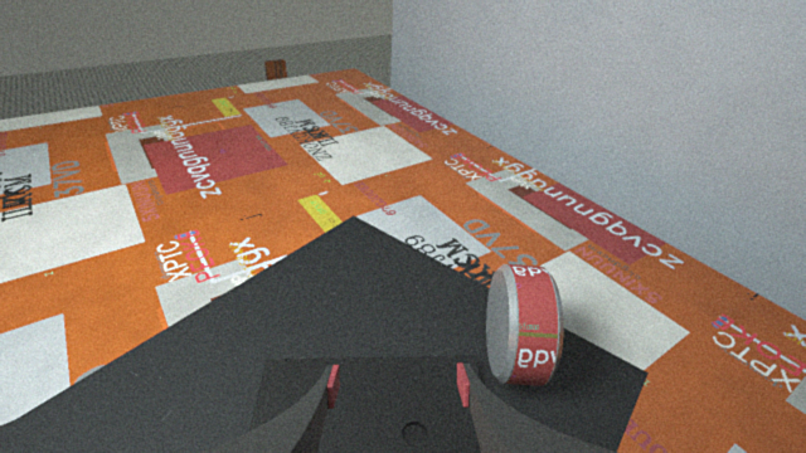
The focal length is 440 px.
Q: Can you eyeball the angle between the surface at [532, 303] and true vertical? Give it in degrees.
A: 65 deg
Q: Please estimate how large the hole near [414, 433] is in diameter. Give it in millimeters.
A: 17 millimetres
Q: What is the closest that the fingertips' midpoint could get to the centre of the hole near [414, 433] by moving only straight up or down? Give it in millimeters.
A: 46 millimetres
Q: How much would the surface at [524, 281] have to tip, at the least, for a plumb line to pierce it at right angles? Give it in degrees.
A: 0 deg
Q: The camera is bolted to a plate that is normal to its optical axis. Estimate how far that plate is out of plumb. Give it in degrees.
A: 36 deg
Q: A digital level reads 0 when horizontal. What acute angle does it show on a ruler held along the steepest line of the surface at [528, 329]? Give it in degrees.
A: 47 deg
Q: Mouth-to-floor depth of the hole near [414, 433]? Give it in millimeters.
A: 5 millimetres
